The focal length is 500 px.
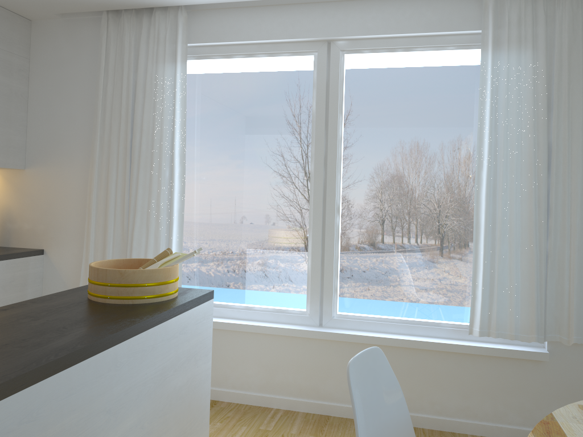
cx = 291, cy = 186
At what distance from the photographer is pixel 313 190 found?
339cm

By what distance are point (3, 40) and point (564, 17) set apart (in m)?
3.74

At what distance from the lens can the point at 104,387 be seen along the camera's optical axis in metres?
1.54

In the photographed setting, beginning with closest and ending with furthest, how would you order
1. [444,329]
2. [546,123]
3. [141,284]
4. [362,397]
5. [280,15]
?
[362,397] → [141,284] → [546,123] → [444,329] → [280,15]

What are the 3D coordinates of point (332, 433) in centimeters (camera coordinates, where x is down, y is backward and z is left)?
(147, -300, -24)

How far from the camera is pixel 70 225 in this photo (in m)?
3.75

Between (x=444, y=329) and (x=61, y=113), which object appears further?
(x=61, y=113)

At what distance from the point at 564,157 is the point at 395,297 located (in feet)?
4.31

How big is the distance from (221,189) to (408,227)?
1.32 meters

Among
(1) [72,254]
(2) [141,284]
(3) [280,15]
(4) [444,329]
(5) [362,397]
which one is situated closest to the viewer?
(5) [362,397]

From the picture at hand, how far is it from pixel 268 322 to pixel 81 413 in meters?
2.04

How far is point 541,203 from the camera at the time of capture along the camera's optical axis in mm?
2895

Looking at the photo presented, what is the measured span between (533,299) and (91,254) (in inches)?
115

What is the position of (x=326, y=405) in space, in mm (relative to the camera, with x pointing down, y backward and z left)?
(1416, -3253, -226)

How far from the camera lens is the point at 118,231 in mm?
3568

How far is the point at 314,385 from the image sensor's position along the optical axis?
328 cm

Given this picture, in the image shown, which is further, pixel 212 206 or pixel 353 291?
pixel 212 206

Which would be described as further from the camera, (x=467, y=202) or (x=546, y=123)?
(x=467, y=202)

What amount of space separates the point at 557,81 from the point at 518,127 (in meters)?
0.34

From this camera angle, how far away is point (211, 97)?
362cm

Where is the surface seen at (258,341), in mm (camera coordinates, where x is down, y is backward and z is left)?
(1037, -3383, 220)

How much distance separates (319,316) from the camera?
337 centimetres

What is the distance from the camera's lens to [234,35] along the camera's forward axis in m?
3.49
